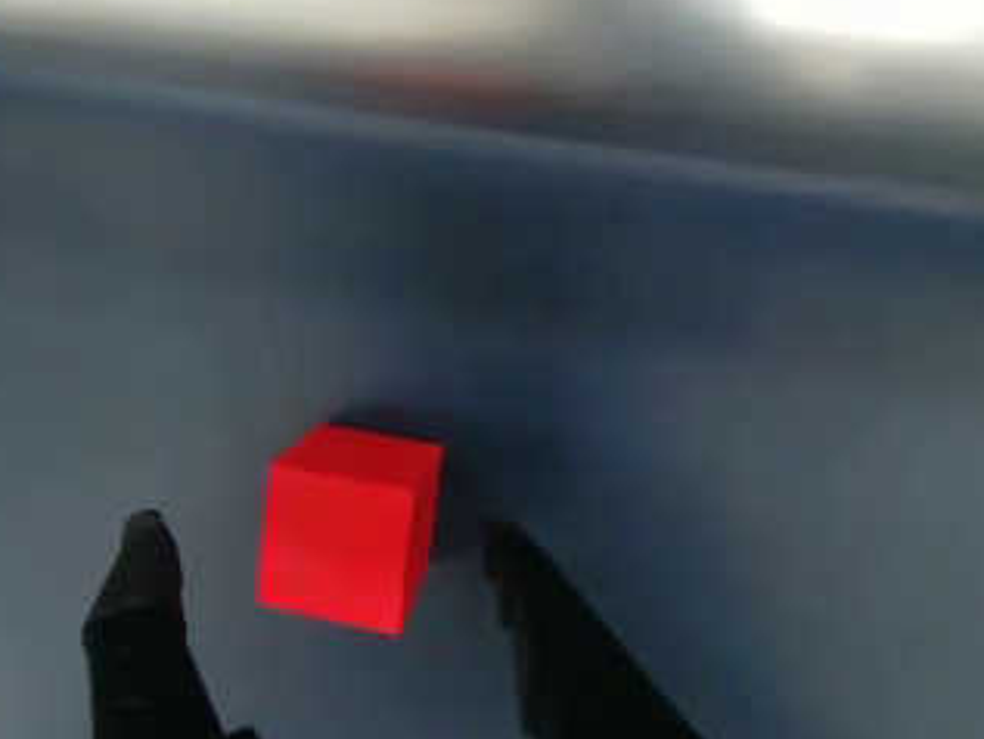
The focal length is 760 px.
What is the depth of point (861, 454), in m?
0.138
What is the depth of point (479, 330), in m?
0.151
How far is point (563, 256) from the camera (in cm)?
14.6
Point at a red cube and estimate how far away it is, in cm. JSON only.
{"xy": [346, 541], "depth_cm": 13.0}
